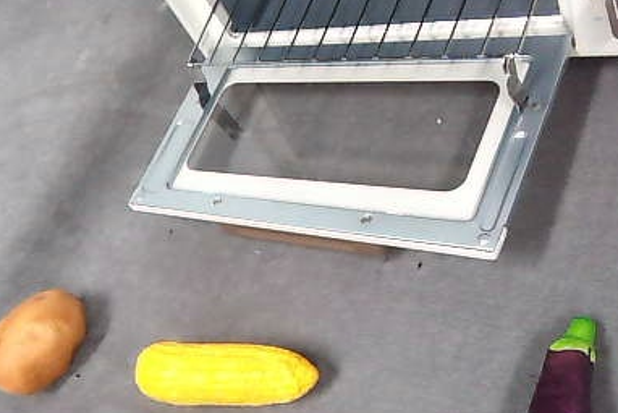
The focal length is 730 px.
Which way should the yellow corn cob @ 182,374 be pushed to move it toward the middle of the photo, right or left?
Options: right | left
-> right
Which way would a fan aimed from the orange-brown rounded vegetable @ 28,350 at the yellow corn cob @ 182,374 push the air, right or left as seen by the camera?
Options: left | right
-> right
